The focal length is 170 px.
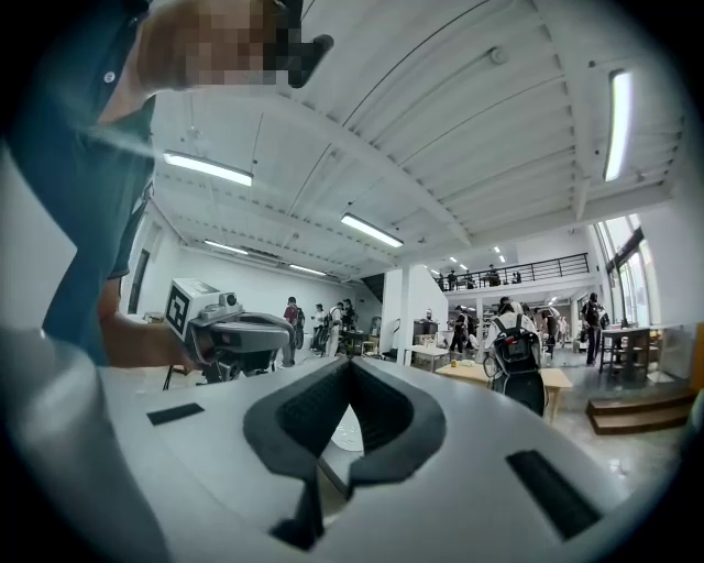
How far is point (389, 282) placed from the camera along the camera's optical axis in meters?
4.72

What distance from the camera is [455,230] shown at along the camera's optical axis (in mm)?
2344

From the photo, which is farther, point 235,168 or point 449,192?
point 449,192

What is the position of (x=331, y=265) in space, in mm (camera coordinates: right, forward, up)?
(-767, 5072, 448)

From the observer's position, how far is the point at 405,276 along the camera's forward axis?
3.86 metres

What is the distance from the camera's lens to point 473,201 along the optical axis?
188.5 cm

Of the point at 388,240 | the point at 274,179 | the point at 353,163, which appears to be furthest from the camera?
the point at 388,240

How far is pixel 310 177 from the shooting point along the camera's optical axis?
1860 mm

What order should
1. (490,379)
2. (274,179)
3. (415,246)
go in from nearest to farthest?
(490,379), (274,179), (415,246)

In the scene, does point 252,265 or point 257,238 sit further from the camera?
point 252,265

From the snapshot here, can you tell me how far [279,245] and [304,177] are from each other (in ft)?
8.86

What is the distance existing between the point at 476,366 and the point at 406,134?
2.78 meters

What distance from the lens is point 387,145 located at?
4.444 ft

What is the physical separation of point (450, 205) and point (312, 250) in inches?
134.03

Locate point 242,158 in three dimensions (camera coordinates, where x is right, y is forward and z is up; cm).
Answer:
(-138.3, 148.5, 147.5)

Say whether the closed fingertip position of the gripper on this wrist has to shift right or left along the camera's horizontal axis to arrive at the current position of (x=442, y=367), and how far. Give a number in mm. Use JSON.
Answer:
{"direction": "right", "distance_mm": 1107}

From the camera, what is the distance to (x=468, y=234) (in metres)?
2.62

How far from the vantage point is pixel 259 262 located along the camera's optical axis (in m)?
4.62

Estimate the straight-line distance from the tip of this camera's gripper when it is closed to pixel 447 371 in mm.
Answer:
2142

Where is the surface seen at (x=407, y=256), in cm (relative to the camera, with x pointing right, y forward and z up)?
(126.6, 390.5, 56.9)

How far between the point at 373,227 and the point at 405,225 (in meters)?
0.72

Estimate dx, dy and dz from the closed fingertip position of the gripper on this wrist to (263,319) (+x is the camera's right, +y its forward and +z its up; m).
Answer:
(-0.146, 0.139, -0.013)

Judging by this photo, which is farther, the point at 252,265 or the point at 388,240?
the point at 252,265

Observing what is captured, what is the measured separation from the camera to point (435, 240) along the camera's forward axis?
3083 millimetres

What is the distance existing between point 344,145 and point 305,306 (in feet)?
15.39

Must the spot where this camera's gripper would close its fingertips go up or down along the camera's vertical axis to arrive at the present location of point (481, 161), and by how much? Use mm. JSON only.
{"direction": "up", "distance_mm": 1318}

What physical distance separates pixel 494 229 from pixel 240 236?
5.63m
